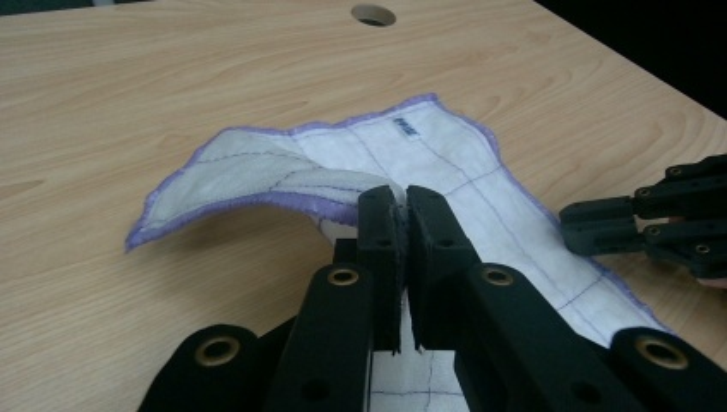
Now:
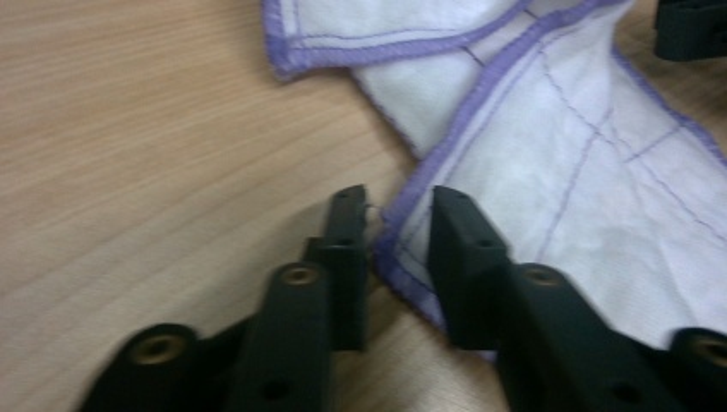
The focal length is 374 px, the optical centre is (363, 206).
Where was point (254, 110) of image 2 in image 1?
hidden
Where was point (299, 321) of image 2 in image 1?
on the gripper
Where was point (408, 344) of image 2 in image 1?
out of view
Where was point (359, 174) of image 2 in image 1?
hidden
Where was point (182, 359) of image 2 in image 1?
on the gripper
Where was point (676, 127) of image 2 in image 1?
[600, 277]
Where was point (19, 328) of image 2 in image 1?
out of view
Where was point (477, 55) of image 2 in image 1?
hidden
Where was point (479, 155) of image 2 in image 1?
hidden
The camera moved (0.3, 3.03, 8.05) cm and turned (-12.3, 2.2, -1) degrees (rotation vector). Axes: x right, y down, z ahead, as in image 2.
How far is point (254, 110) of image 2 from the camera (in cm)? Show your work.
Match in image 1: hidden, so can't triangulate
Depth ≈ 12.4 cm
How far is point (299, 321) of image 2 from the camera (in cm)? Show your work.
Match in image 1: it moves with the camera, so can't triangulate
Depth ≈ 5.9 cm
